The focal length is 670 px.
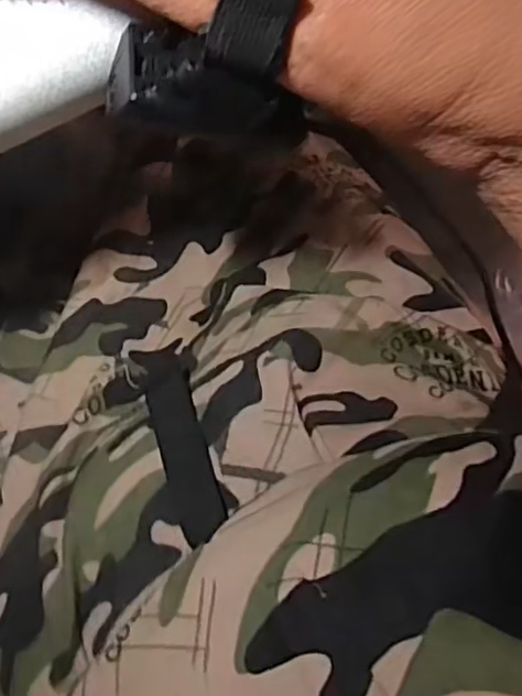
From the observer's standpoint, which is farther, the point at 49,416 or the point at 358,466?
the point at 49,416

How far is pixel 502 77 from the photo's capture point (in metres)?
0.193

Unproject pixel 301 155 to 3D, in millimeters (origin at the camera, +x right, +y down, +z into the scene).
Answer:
(28, -137, 458)

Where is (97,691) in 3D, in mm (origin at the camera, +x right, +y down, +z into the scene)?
(-58, 116, 262)

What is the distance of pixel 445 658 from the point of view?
0.178m

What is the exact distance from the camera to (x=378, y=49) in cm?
18.7

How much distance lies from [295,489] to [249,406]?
67 millimetres

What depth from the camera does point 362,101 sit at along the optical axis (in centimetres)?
20.3

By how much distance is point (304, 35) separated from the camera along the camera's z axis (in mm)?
183

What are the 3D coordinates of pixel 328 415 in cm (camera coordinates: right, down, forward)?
(3.3, 3.0, 34.9)

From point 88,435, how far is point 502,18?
0.290m

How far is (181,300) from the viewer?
0.448m

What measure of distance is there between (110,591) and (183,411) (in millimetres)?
84

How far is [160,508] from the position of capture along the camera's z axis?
321mm

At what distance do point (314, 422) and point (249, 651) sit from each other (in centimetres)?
12.2

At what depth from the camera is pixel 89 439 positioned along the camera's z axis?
0.377 m

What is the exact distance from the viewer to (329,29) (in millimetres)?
181

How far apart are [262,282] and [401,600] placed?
231 millimetres

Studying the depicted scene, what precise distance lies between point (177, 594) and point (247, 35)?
19.7 cm
